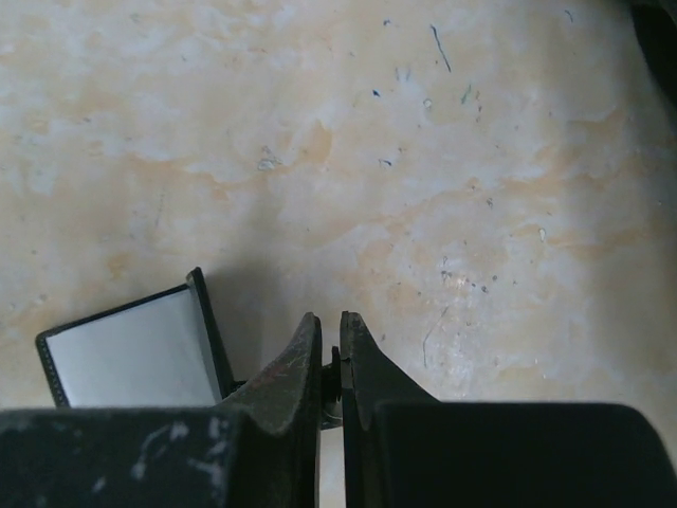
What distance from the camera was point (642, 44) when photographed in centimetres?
21.7

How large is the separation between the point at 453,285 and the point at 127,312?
155 millimetres

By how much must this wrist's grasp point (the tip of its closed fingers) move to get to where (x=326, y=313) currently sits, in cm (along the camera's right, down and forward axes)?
(-0.5, 0.7, 7.3)

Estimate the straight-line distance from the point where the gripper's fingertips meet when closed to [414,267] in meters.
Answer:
0.083

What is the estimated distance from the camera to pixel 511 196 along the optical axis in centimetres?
22.2

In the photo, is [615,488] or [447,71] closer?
[615,488]

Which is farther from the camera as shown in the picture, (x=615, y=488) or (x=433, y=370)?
(x=433, y=370)

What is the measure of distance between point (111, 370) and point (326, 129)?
5.99 inches

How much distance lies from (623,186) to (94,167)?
25.9cm

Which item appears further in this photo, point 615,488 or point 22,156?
point 22,156

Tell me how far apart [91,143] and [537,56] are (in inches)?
8.75

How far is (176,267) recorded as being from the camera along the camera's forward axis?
0.223m

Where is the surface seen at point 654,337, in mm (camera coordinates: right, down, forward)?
(157, 41, 220)

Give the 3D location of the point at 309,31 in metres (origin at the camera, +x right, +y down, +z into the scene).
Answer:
(-0.014, -0.108, 0.223)

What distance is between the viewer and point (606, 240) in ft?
0.725

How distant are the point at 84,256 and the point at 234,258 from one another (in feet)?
0.240

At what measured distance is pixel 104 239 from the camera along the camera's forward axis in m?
0.223

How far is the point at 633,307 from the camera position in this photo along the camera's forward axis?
22.1 centimetres

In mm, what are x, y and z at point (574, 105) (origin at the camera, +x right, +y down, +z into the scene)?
(117, -73, 221)

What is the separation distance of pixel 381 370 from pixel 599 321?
175 mm

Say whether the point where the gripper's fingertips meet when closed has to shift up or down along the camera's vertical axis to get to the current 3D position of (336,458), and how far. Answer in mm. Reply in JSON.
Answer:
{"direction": "down", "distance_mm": 33}

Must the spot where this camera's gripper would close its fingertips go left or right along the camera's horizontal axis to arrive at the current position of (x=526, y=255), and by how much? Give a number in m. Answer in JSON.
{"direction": "right", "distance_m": 0.092}

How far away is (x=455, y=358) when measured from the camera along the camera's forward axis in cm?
22.1

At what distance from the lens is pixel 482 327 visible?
0.726ft

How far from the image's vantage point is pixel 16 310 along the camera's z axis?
0.223 m
